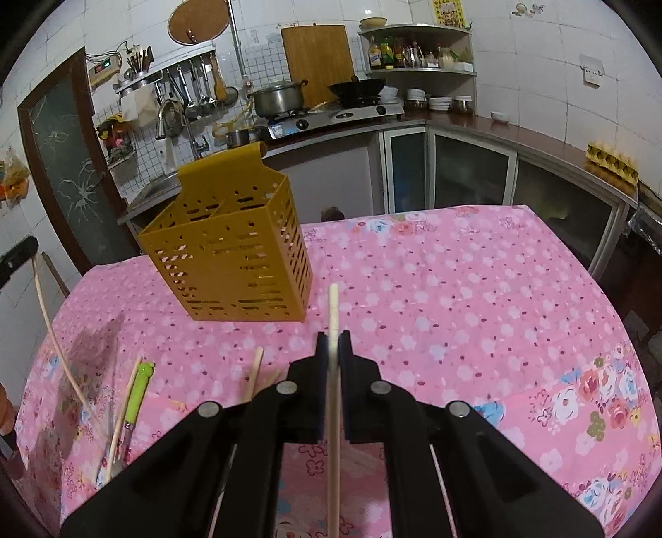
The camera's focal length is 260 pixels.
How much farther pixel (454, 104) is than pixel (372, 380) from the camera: one thousand one hundred eighty-three millimetres.
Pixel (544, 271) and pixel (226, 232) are three hundred sixty millimetres apart.
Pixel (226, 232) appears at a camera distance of one hundred ninety-two millimetres.
